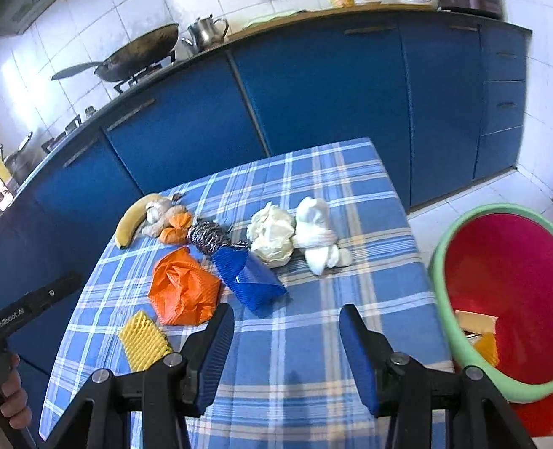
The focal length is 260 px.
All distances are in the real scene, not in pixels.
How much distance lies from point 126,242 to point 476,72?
115.6 cm

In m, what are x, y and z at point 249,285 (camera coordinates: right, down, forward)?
(-0.025, 0.056, 0.232)

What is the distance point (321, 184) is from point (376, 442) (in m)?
0.320

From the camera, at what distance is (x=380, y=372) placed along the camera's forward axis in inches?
2.61

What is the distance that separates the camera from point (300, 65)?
55.9 centimetres

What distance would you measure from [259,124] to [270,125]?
2.8 centimetres

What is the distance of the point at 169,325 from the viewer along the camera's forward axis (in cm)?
26.7

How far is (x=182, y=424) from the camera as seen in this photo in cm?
5.0

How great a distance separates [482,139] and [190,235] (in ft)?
3.714

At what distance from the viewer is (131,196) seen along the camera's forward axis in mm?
679

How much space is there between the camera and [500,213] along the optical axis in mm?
247

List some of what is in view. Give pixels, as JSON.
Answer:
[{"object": "red bin", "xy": [518, 285]}]

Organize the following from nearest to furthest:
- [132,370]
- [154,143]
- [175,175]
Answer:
[132,370], [154,143], [175,175]

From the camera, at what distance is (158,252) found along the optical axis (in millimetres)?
384

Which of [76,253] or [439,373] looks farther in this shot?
[76,253]

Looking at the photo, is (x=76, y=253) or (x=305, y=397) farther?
(x=76, y=253)

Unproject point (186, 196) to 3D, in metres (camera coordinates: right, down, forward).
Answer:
(-0.174, -0.056, 0.481)

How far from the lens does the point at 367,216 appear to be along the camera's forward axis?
291 mm
